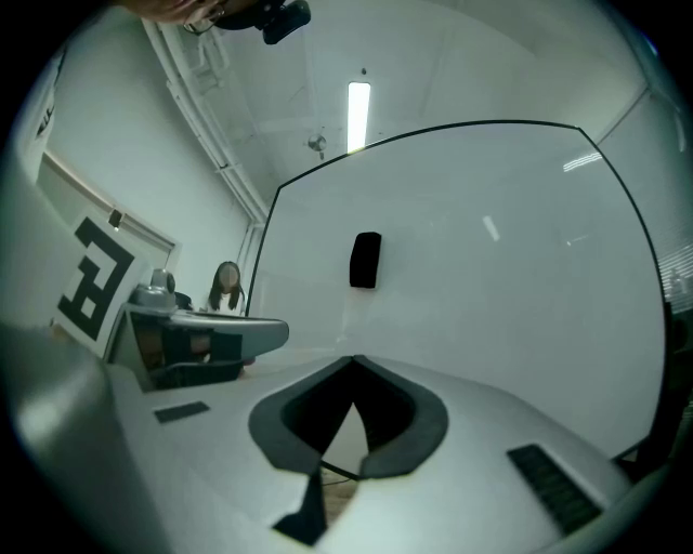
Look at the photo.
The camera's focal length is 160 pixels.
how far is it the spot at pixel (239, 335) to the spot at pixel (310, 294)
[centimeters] 27.8
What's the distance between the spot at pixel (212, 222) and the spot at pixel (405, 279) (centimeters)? 260.7
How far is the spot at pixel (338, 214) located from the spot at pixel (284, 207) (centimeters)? 26.9
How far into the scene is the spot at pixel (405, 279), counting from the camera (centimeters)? 27.9
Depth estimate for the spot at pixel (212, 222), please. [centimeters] 182.0
